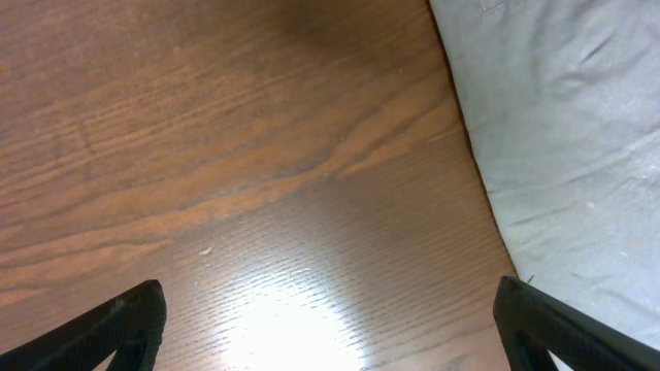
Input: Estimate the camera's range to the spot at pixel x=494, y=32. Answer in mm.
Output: 229 mm
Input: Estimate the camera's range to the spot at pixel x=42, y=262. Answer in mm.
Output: 256 mm
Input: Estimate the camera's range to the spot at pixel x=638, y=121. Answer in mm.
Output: 227 mm
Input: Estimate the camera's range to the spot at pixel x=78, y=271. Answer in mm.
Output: 258 mm
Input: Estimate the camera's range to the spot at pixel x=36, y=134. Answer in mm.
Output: 247 mm
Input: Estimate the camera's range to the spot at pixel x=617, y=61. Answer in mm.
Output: 219 mm
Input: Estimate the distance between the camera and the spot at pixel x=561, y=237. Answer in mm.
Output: 255 mm
